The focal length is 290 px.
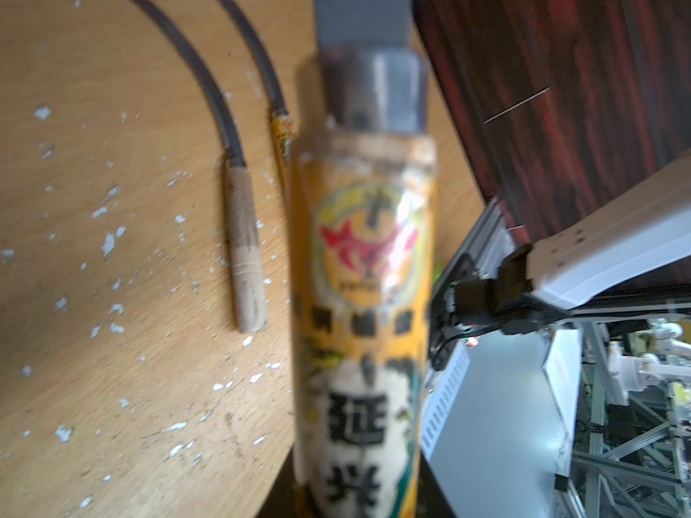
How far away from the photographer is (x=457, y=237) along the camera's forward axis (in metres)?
0.512

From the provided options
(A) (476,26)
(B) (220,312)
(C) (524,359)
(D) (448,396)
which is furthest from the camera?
(C) (524,359)

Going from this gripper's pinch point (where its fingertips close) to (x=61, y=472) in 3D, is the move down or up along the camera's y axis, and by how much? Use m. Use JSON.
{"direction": "down", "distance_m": 0.061}

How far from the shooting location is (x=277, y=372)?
25.5 cm

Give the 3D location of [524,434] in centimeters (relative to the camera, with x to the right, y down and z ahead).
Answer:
(33.9, 31.1, 54.0)

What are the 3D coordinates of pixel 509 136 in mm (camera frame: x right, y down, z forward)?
(313, -220, 553)

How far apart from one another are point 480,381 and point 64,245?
0.525 metres

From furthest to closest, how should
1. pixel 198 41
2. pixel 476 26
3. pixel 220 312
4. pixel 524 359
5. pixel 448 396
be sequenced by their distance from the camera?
pixel 524 359 > pixel 476 26 > pixel 448 396 > pixel 198 41 > pixel 220 312

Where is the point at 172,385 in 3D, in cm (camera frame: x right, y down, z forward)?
(-12.1, 8.3, 20.4)

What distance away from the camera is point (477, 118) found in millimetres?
569

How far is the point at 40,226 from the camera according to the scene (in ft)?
0.574

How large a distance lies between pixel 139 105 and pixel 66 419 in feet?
0.657

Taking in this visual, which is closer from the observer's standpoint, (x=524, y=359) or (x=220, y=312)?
(x=220, y=312)

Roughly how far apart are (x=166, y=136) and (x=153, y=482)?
0.229 m

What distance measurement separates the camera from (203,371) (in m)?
0.218

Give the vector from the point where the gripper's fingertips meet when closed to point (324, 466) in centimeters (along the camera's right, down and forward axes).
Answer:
(-0.6, -1.4, -3.8)

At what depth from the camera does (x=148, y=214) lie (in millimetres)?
212

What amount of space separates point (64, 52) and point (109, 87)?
27 millimetres

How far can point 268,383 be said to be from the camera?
0.248 meters

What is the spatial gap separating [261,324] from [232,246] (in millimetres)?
63

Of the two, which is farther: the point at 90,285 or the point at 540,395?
the point at 540,395

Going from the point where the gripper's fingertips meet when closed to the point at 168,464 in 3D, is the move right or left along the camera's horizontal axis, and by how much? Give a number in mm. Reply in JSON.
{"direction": "left", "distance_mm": 121}

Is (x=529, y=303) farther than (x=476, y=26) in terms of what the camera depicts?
No

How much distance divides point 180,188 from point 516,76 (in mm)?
563

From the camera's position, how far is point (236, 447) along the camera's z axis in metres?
0.224

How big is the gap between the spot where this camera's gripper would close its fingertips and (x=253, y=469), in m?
0.187

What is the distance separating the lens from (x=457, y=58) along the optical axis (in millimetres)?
539
